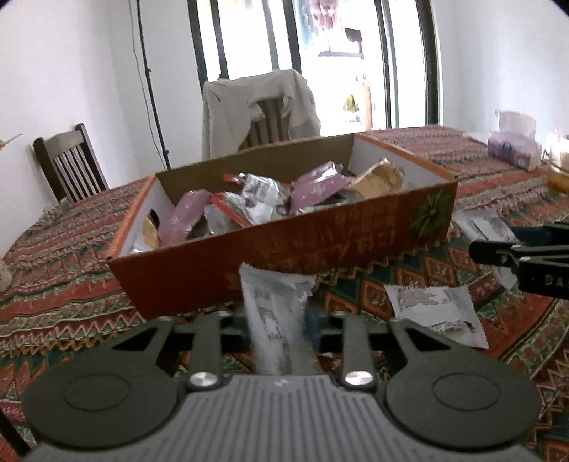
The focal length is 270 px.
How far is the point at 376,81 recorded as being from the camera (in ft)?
10.781

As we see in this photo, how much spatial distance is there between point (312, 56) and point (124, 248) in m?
2.679

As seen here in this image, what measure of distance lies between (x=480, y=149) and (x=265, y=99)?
919 millimetres

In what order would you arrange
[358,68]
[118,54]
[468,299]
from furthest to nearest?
[358,68], [118,54], [468,299]

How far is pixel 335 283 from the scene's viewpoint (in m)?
0.229

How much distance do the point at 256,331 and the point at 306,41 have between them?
8.982 feet

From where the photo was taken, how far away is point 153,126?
5.041ft

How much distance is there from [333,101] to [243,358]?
3942 mm

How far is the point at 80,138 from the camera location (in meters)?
0.823

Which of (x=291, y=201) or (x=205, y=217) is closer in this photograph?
(x=205, y=217)

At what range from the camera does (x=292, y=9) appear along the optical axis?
1531mm

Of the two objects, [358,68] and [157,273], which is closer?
[157,273]

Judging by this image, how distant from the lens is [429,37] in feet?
6.094

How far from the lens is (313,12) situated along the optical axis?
2.069 metres

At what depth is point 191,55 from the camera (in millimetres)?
1492

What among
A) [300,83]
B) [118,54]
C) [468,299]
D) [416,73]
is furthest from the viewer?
[416,73]

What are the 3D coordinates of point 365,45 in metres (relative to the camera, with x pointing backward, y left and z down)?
(-3.040, -1.229, -2.836)

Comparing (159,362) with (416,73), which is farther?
(416,73)

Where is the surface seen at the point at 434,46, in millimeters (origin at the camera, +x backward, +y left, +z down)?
(-1909, -1598, -2014)

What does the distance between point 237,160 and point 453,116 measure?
9.641 feet

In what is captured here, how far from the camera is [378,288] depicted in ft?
0.710

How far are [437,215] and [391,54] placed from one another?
2.530 metres

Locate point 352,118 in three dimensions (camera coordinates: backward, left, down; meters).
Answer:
(-3.680, -1.062, -1.816)
